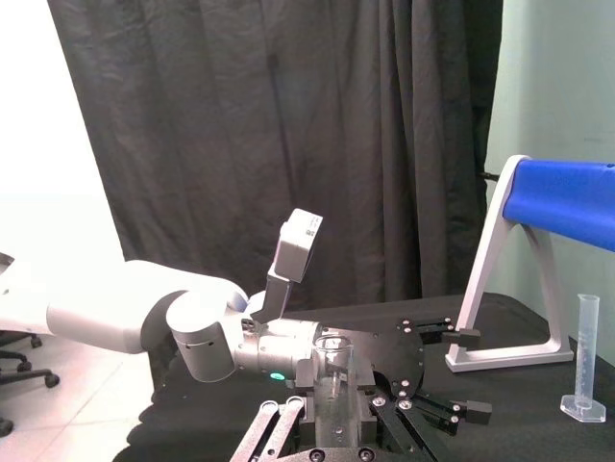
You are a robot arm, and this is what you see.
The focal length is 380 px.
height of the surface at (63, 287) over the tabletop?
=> It's 19.5 centimeters up.
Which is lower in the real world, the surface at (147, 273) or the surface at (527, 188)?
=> The surface at (147, 273) is lower.
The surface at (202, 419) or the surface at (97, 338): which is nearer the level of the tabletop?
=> It's the surface at (202, 419).
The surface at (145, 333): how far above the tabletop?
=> Its height is 14.5 centimeters.
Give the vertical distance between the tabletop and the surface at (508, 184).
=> It's 24.3 centimeters up.
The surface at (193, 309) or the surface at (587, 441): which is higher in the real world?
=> It's the surface at (193, 309).
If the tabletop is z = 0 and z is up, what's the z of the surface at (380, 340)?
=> Its height is 13.1 centimeters.
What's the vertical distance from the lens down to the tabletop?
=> The camera is at 31.5 centimeters.
